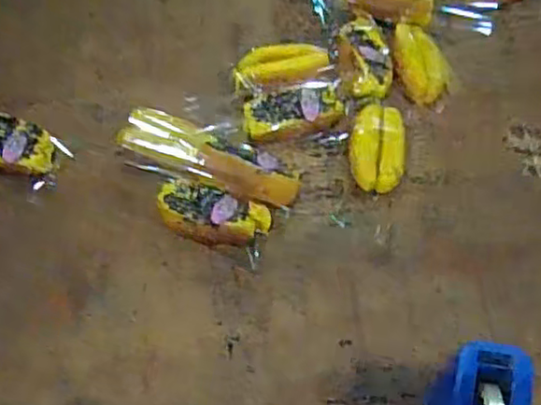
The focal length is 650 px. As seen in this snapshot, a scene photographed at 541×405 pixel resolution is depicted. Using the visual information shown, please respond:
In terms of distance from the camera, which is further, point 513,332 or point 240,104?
point 240,104

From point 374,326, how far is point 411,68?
34.7 centimetres

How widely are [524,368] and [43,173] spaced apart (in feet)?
1.940

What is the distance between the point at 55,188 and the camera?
809 millimetres

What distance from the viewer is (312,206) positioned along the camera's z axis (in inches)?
30.30

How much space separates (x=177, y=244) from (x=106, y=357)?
16.4cm

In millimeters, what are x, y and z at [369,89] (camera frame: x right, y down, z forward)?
(123, -135, 834)

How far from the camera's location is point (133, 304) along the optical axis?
2.348ft

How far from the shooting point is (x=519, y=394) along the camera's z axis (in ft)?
1.815

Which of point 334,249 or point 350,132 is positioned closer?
point 334,249

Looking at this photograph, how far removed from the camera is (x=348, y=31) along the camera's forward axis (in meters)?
0.893

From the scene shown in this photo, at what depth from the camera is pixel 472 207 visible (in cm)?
77.1

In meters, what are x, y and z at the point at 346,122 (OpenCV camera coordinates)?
(0.094, -0.095, 0.834)

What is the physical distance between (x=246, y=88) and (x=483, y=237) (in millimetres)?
343

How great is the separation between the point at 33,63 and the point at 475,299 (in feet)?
2.125

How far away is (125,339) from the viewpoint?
68.6 cm

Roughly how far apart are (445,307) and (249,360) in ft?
0.740

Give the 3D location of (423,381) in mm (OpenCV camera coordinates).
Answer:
(159, 186, 648)

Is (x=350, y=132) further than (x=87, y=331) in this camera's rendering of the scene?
Yes

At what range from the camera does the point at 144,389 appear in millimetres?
656

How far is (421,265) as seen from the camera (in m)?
0.738
